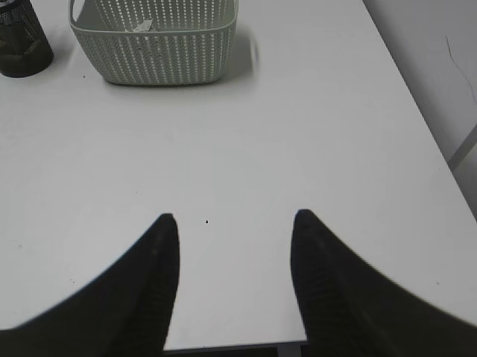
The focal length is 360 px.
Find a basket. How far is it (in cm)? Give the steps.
Location: (157, 41)
Opposite edges: (79, 43), (232, 43)
Apparent size = 232 − 79 = 153 px
Actual size ≈ 18.4 cm
Depth = focal length × actual size ÷ apparent size = 360 × 18.4 ÷ 153 = 43.3 cm
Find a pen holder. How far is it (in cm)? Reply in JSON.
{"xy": [19, 38], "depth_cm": 47.8}
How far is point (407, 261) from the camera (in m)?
0.34
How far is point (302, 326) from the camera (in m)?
0.31
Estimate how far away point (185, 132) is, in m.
0.45
